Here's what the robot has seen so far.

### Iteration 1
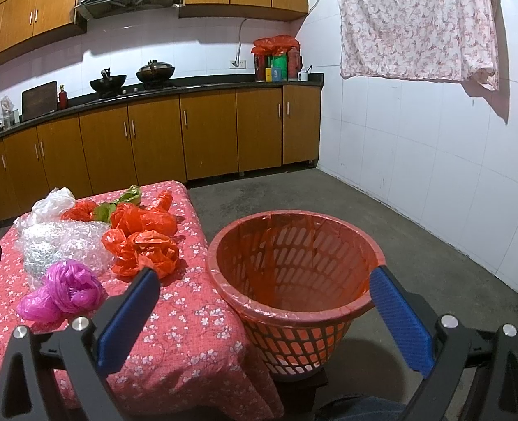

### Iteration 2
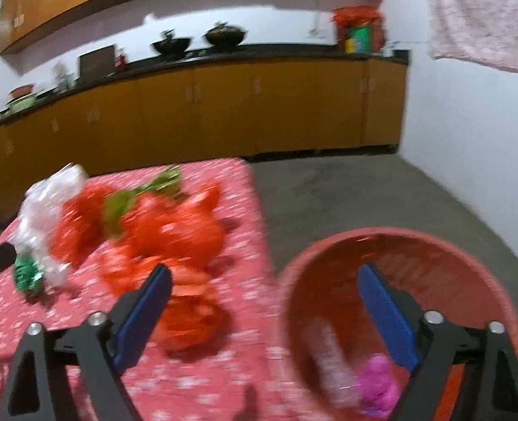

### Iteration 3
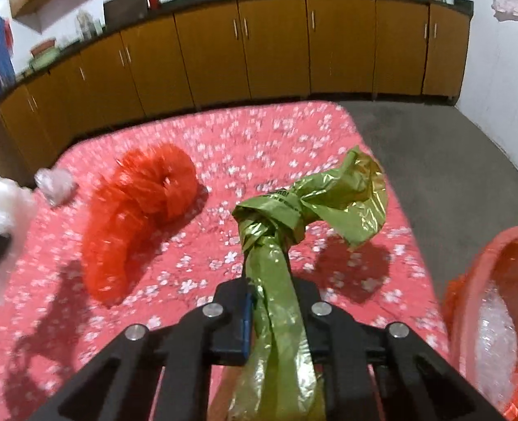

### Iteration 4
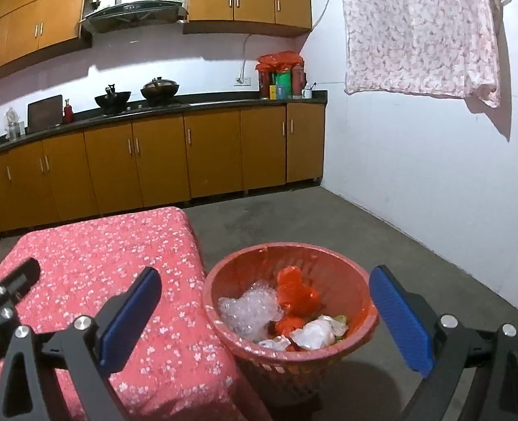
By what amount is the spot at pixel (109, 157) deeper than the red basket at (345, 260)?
~1.11 m

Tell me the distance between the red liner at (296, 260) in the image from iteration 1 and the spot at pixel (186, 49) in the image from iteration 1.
~2.19 m

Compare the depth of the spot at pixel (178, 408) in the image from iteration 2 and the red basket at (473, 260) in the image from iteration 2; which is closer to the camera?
The spot at pixel (178, 408) in the image from iteration 2

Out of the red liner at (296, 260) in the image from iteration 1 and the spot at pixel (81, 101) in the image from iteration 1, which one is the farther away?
The spot at pixel (81, 101) in the image from iteration 1

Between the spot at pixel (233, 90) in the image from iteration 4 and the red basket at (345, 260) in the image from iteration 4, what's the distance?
~2.18 m

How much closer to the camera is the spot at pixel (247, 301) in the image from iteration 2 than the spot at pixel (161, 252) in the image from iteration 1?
0.10 m

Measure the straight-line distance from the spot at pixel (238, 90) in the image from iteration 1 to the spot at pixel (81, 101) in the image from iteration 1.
~1.46 m

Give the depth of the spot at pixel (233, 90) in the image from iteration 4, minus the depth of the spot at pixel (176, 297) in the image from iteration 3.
2.03 m

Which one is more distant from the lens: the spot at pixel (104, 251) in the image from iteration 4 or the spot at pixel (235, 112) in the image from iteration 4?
The spot at pixel (235, 112) in the image from iteration 4

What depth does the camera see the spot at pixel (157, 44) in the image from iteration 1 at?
~1.76 m

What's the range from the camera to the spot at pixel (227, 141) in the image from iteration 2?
~1.67 m

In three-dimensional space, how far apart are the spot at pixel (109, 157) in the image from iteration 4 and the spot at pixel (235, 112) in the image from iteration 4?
~0.99 m

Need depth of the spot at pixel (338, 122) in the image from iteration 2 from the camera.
~1.66 m

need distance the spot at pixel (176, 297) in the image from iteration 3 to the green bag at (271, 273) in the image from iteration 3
~0.11 m

